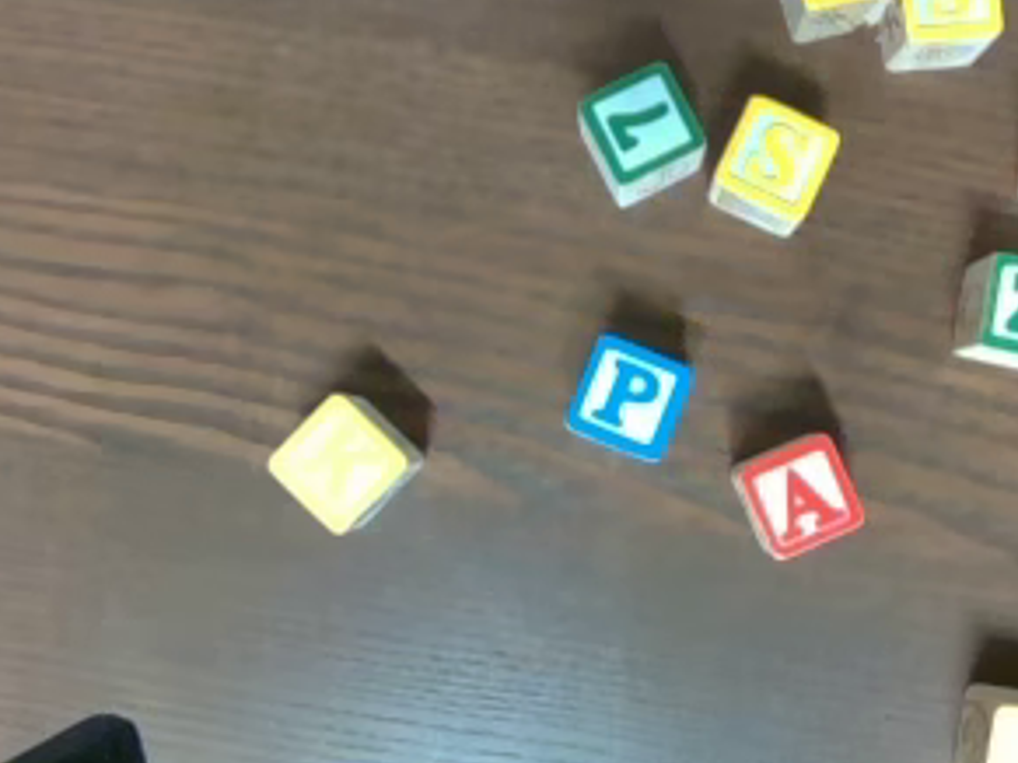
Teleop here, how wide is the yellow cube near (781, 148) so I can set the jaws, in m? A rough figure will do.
0.03 metres
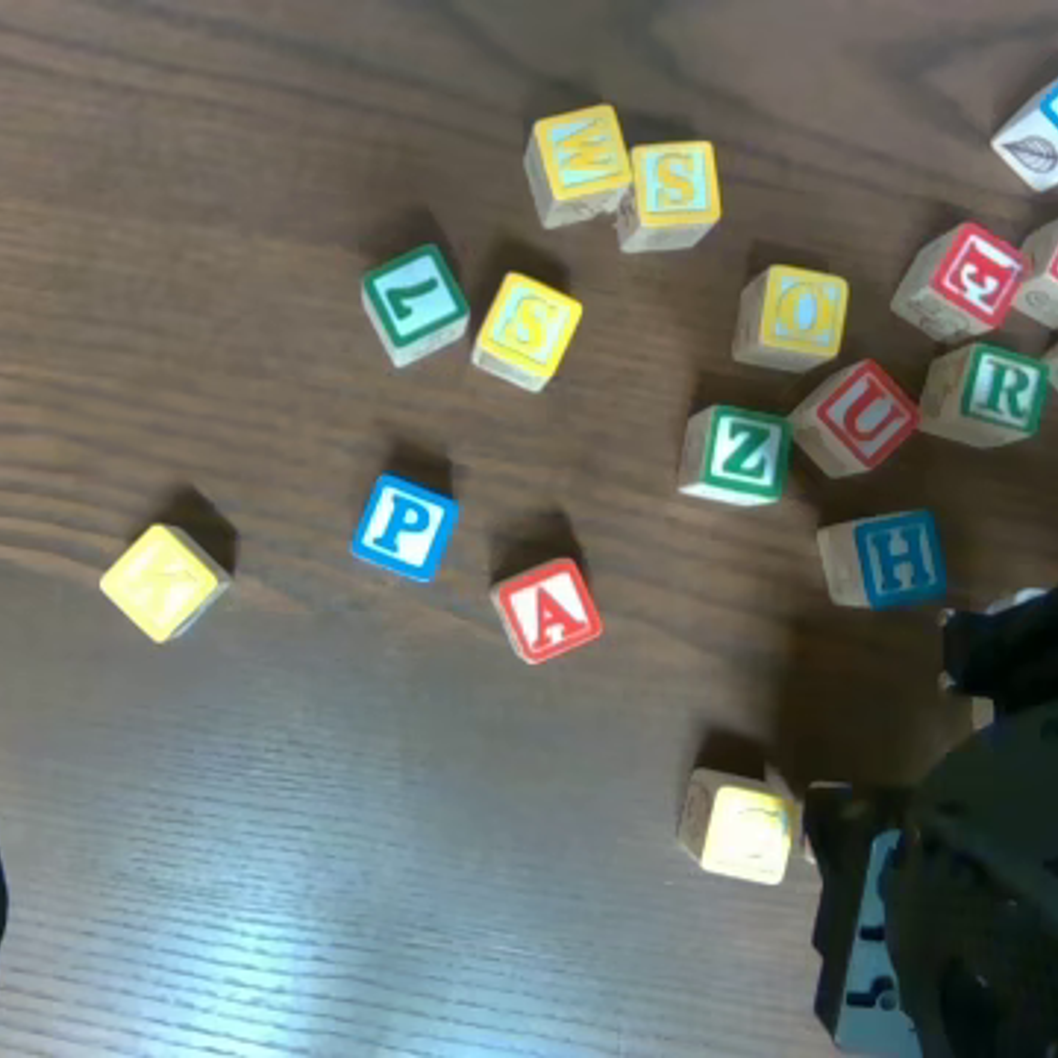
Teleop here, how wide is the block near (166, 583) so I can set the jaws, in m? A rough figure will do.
0.03 metres
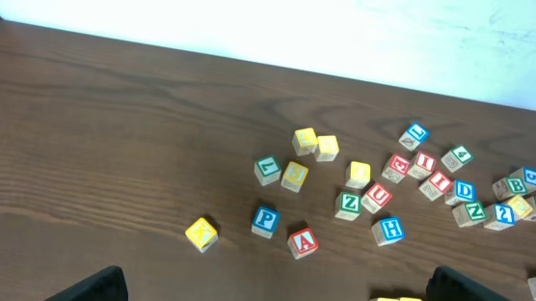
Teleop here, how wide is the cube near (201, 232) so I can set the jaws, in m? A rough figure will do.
0.03 metres
